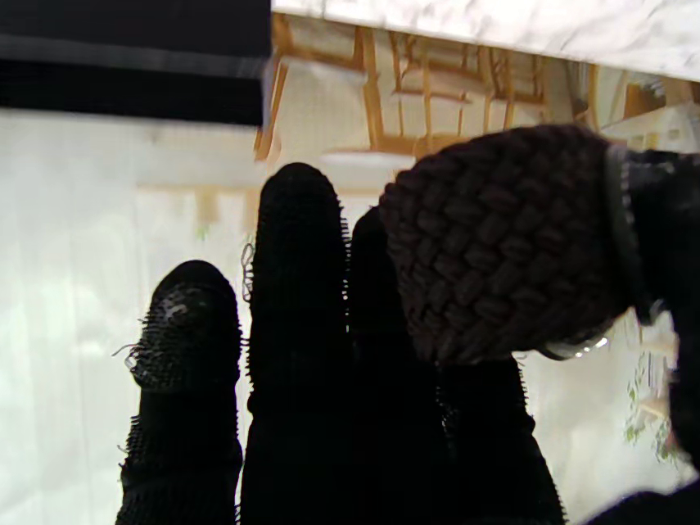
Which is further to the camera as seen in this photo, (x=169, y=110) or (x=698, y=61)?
(x=698, y=61)

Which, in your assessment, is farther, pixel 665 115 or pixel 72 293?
pixel 665 115

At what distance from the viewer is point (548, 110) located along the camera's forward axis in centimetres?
83.4

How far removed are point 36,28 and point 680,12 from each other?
1.664ft

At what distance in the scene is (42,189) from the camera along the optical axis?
1.725ft

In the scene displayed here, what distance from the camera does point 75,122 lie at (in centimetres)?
53.6

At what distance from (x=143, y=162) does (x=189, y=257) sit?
123 mm

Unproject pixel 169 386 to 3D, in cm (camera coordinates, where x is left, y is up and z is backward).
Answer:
(4.3, -3.0, -11.2)

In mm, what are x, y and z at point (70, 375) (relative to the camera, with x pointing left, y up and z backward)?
(312, -128, -533)

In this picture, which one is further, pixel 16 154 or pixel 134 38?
pixel 16 154

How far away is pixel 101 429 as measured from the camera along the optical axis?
541 millimetres

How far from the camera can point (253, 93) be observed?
0.847 feet

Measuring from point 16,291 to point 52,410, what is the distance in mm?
137

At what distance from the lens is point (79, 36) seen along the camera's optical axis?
0.129 metres

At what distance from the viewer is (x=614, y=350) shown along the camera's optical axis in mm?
944

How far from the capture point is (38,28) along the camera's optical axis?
0.127 metres
